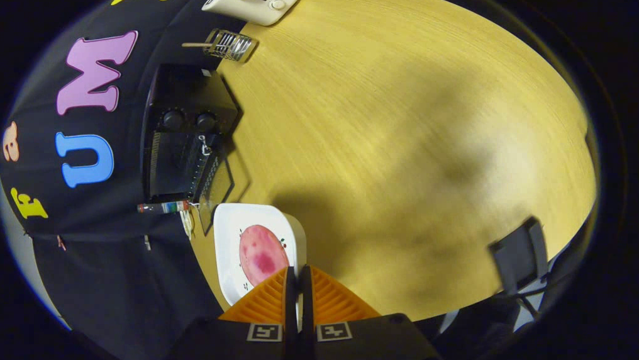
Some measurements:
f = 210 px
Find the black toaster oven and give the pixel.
186,134

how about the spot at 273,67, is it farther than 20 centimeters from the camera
yes

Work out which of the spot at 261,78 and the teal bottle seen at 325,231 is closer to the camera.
I can't spot any teal bottle.

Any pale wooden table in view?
yes

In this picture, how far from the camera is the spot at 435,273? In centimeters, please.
about 17.8 centimeters

